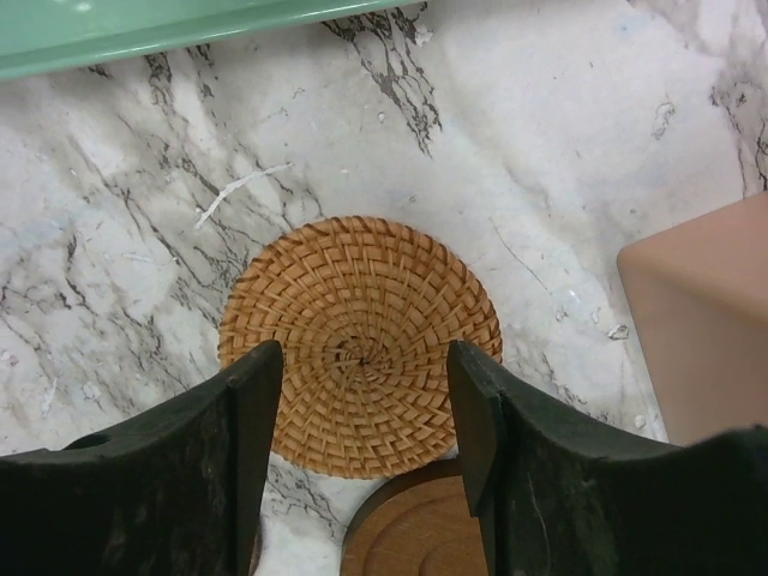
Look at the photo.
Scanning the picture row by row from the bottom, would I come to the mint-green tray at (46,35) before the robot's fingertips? no
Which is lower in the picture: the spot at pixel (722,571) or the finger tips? the spot at pixel (722,571)
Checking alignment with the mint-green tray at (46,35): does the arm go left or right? left
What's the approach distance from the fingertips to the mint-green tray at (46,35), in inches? around 3.2 inches
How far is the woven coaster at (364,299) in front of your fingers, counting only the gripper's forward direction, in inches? around 1.1 inches
